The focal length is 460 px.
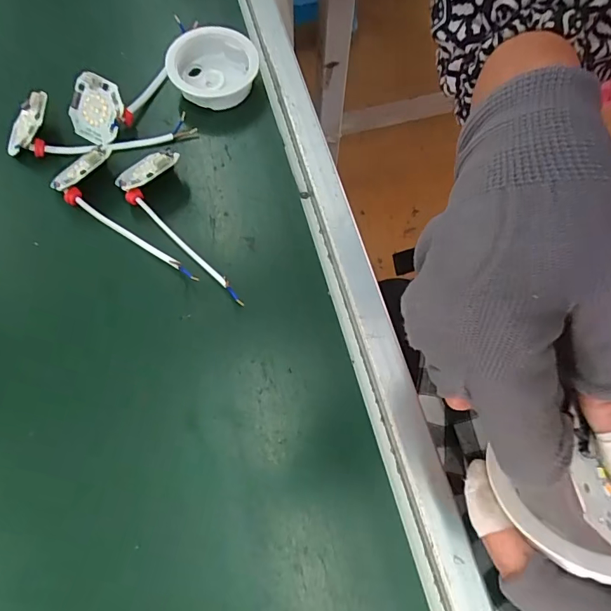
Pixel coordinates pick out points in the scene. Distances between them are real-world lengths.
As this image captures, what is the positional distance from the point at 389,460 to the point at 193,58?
1.157 feet

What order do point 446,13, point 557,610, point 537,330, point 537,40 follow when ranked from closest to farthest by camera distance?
1. point 537,330
2. point 557,610
3. point 537,40
4. point 446,13

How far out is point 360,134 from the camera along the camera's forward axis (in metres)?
1.212

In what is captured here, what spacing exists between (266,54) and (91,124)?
0.514 ft

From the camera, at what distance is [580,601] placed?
0.154 metres

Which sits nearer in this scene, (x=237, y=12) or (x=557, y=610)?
(x=557, y=610)

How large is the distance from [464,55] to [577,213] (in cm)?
11.5

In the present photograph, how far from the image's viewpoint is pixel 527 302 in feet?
0.427

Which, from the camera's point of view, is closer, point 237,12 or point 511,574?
point 511,574

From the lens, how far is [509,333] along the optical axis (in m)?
0.129

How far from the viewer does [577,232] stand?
0.132 metres

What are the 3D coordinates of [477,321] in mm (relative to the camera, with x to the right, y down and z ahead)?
(49, 5, 131)

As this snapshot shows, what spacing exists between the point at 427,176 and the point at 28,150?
110.0 cm

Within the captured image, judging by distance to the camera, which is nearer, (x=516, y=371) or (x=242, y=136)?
(x=516, y=371)

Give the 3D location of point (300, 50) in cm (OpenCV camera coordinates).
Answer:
(-0.8, -36.6, 65.7)

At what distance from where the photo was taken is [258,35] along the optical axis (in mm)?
402

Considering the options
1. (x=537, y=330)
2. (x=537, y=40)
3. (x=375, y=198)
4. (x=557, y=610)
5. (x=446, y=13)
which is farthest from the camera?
(x=375, y=198)

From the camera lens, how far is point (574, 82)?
150 mm

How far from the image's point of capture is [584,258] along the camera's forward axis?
131 mm

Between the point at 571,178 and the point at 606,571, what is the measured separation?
122 millimetres

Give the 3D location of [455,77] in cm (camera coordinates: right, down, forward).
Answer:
(7.2, -10.9, 21.9)

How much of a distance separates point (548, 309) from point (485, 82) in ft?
0.390

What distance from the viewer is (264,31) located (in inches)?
15.69
